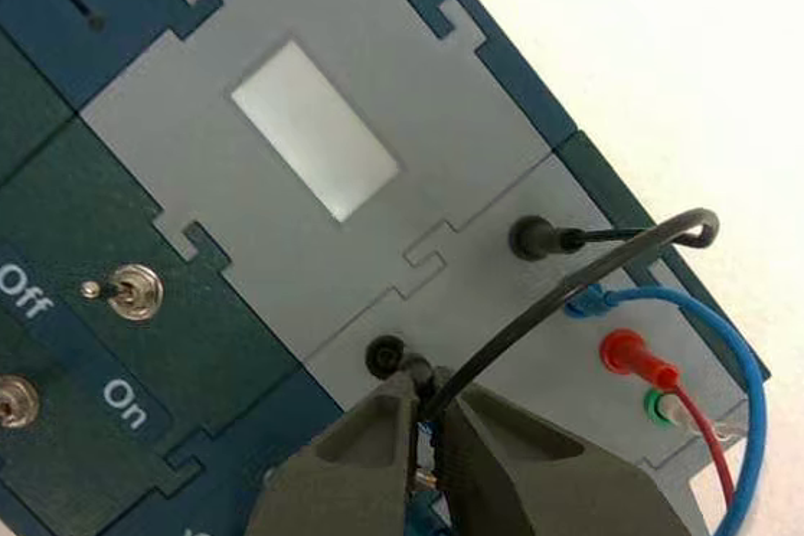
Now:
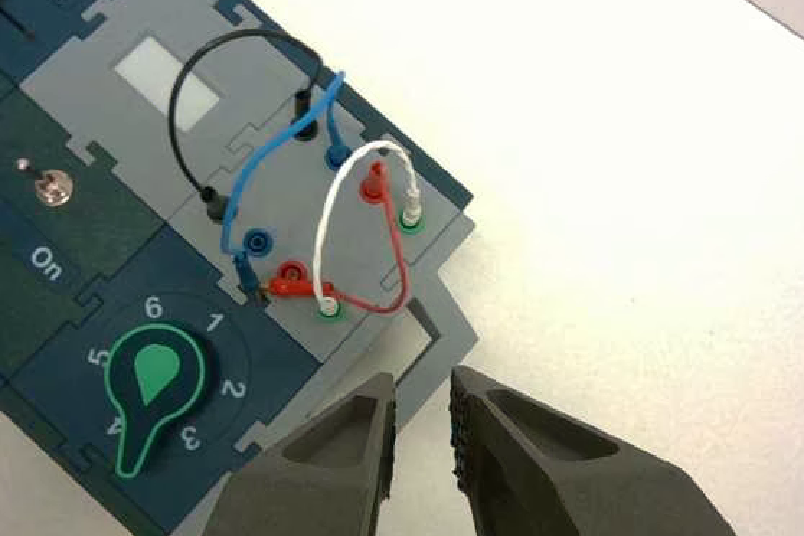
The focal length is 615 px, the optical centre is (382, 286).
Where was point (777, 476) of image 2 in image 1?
out of view
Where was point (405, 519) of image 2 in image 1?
out of view
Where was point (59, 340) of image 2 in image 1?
[143, 512]
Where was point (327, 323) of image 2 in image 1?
hidden
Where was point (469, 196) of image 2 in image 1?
[766, 374]
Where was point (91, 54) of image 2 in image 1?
[196, 65]
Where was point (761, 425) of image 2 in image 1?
out of view
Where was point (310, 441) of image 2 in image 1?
on the gripper
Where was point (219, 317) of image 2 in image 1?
hidden
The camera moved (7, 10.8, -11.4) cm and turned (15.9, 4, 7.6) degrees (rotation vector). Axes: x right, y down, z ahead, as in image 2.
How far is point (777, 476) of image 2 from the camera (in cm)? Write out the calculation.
Same point in image 1: out of view, so can't triangulate
Depth: about 34.5 cm
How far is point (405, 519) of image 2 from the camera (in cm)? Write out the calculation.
Same point in image 1: out of view, so can't triangulate
Depth: about 33.4 cm
